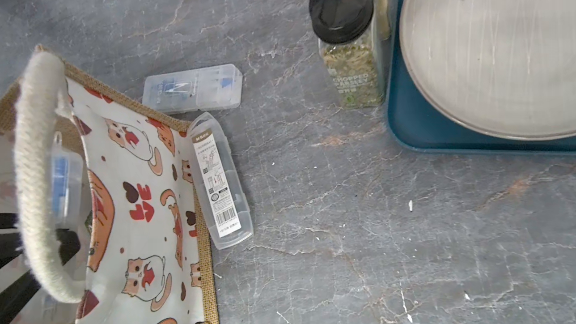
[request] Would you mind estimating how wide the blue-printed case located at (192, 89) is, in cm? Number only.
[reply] 4.6
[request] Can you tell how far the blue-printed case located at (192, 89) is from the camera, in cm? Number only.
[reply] 33.6
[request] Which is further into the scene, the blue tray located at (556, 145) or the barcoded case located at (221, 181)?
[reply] barcoded case
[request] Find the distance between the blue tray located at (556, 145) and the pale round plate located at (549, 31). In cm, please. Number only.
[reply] 8.8
